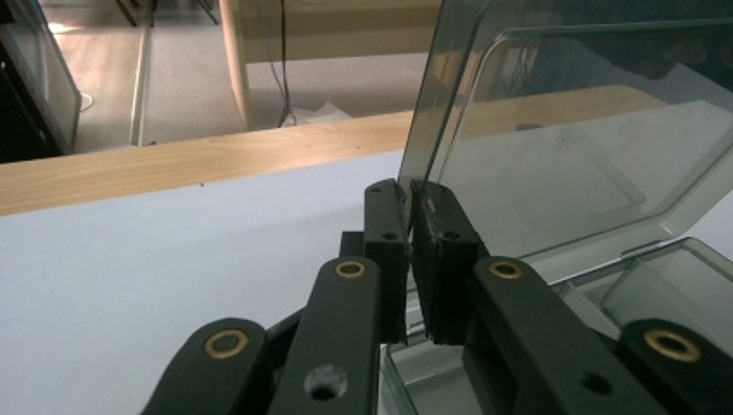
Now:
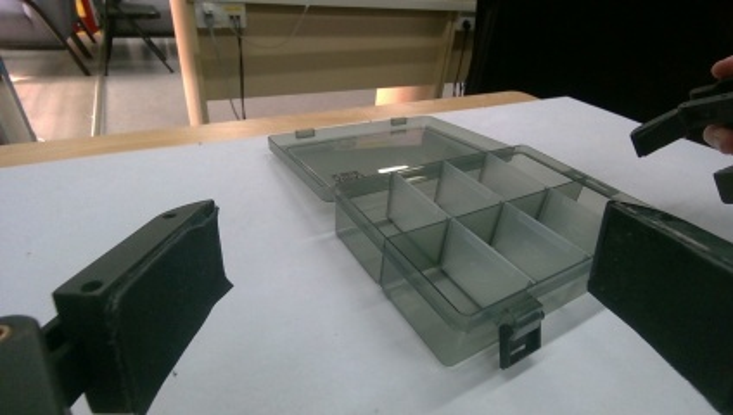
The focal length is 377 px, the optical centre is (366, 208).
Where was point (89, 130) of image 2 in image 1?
[132, 87]
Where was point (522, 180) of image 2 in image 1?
[707, 330]
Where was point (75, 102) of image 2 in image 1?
[121, 56]
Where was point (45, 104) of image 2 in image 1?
[93, 57]
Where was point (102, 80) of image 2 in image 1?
[148, 32]
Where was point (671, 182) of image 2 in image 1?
out of view
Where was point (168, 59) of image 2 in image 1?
[213, 9]
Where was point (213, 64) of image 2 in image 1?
[253, 23]
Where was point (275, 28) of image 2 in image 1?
out of view
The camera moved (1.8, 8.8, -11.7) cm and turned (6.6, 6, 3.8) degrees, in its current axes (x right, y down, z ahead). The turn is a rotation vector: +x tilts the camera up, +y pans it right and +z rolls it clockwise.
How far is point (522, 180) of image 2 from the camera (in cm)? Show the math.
Same point in image 1: (707, 330)
Lens distortion: small
With the camera's turn undone = (707, 330) rotated by (-6.6, -6, -3.8) degrees = (661, 346)
Parallax in y = 346 - 180 = 166 px
Pixels from centre = 346 - 208 = 138 px
Depth = (focal length * move down - pixels from centre * move ahead) / parallax = (377 * 8.8 - 138 * (-11.7)) / 166 = (3317.6 - (-1614.6)) / 166 = 4932.2 / 166 = 29.7 cm
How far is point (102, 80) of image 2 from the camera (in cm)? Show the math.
Same point in image 1: (148, 32)
Lens distortion: small
With the camera's turn undone = (148, 32) rotated by (-6.6, -6, -3.8) degrees = (93, 88)
Parallax in x = 93 - 102 = -9 px, too small to triangulate
Depth ≈ 267.0 cm
